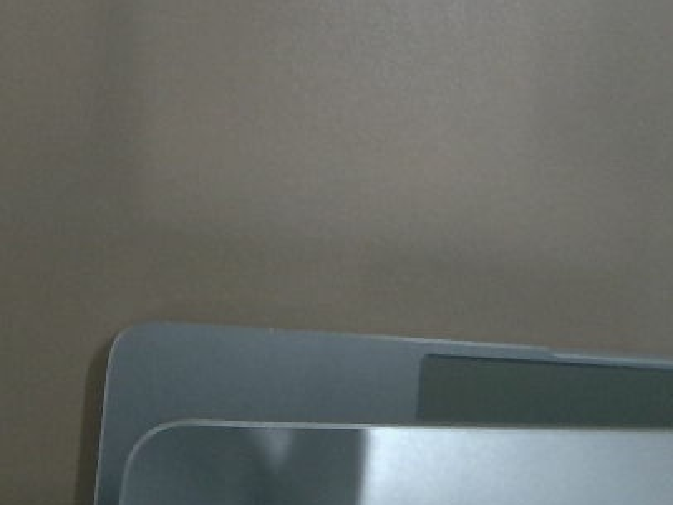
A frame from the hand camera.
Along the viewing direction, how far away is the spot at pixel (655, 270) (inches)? I'd estimate 10.1 inches.
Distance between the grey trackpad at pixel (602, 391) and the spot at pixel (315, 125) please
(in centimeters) Best guess: 11.9 centimeters.
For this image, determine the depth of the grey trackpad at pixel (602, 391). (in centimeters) That's 23.8 centimeters.
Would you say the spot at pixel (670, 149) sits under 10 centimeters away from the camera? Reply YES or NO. NO
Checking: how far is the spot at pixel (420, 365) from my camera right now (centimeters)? Roughly 21.8 centimeters.
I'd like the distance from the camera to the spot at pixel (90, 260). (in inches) 7.7 inches from the camera.
